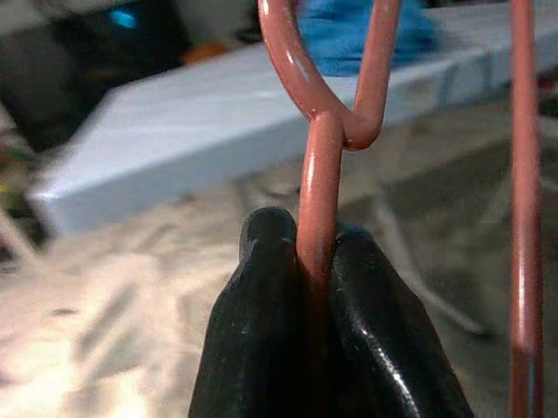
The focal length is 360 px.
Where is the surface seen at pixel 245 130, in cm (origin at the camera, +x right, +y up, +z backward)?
(-3.6, 7.4, -34.2)

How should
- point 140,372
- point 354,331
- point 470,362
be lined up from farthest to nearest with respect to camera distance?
1. point 140,372
2. point 470,362
3. point 354,331

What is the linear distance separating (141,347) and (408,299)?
1189 mm

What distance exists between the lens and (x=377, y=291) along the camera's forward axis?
2.48 inches

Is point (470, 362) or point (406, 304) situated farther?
point (470, 362)

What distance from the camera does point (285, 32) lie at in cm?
8.7

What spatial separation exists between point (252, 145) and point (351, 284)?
29.1cm

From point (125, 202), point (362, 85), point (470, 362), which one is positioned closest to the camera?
point (362, 85)

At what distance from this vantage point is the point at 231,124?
0.369 meters

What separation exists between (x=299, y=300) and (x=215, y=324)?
1.6 cm

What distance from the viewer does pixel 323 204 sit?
0.253ft

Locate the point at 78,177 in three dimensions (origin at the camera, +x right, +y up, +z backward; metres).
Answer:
(-0.202, 0.030, -0.350)

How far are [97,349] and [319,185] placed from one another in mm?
1287

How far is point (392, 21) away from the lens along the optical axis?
103mm

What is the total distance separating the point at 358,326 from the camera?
6.0 cm

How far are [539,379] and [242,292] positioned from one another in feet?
0.287

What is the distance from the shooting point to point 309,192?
0.079m

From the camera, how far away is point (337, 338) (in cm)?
6.7

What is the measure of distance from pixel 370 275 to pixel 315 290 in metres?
0.012

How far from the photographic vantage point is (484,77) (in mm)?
385

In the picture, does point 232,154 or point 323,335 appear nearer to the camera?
point 323,335

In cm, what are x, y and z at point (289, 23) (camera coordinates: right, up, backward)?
(0.1, 4.5, -8.7)

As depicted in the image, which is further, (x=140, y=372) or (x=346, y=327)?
(x=140, y=372)
